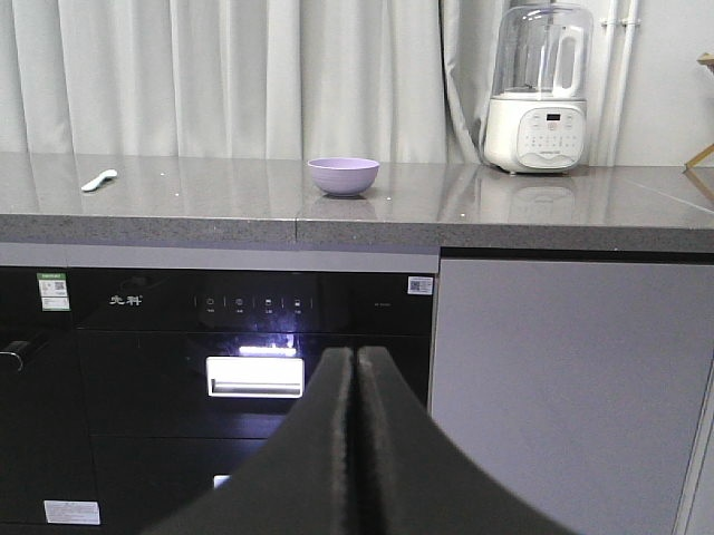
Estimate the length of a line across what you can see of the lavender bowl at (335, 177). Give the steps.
Physical size ~ 11.2 cm
Endpoints: (312, 177), (375, 177)
Size in the image = 375 - 312 = 63 px
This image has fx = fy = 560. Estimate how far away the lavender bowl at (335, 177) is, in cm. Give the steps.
Depth = focal length * physical size / size in the image = 560 * 11.2 / 63 = 99.6 cm
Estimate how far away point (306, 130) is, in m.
1.469
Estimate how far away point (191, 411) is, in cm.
98.3
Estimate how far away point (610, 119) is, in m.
1.428
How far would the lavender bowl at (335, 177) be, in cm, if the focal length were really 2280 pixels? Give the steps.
Depth = focal length * physical size / size in the image = 2280 * 11.2 / 63 = 405.3 cm
